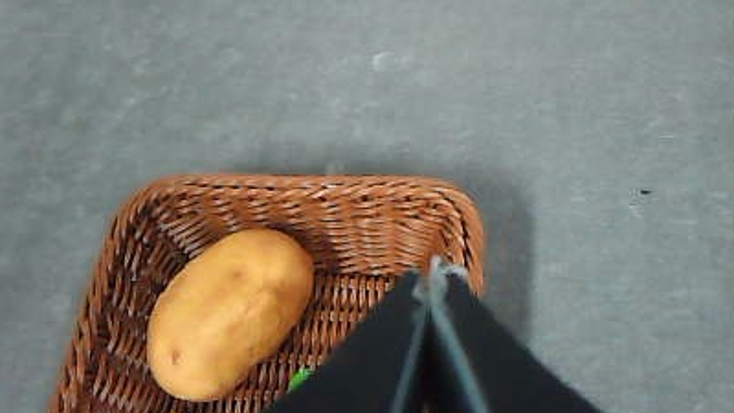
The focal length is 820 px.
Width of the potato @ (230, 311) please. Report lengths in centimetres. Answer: 6.1cm, roughly.
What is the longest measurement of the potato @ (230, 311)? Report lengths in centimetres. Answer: It's about 9.2cm long.
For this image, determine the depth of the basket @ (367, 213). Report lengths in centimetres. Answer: 42.3cm, roughly.
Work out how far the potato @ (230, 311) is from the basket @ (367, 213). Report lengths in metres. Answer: Around 0.082m, point to point.
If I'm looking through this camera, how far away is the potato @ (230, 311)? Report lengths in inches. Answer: Depth: 15.3in.
